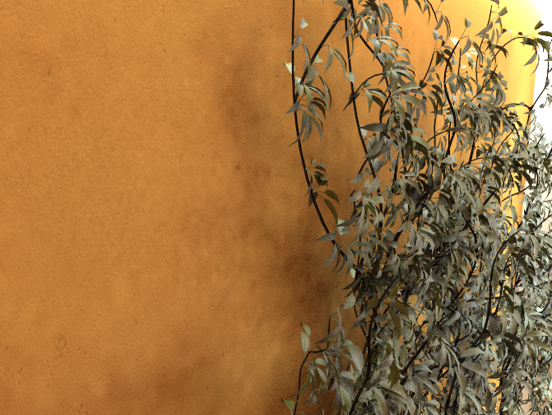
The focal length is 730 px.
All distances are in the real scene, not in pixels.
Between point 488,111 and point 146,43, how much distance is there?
1.30 meters

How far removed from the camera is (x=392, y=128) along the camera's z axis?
6.24 feet

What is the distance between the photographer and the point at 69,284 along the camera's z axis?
142 centimetres

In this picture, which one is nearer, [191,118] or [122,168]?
[122,168]

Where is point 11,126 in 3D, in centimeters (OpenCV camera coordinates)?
(-47, -14, 128)

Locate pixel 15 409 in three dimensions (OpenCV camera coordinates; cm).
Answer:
(-48, 37, 133)

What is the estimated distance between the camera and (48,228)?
137 centimetres

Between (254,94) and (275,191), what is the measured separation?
0.91ft

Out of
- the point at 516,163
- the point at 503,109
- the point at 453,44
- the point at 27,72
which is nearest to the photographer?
the point at 27,72

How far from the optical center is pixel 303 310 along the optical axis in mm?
2180

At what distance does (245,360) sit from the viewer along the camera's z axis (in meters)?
1.95

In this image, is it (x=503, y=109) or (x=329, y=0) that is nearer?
(x=329, y=0)

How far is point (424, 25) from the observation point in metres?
2.77

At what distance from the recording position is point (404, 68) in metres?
2.05

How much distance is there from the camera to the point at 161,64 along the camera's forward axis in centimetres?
160

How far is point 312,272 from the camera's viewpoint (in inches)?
86.9

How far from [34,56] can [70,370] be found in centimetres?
61

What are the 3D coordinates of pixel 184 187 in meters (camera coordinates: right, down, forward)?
(-0.21, -0.05, 1.69)

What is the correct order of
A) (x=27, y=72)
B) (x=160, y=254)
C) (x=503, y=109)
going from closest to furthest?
(x=27, y=72), (x=160, y=254), (x=503, y=109)

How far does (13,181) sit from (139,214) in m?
0.33

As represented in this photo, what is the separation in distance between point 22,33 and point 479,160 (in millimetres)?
2537

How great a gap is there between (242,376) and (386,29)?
1.11 metres

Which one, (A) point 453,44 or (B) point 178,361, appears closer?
(B) point 178,361
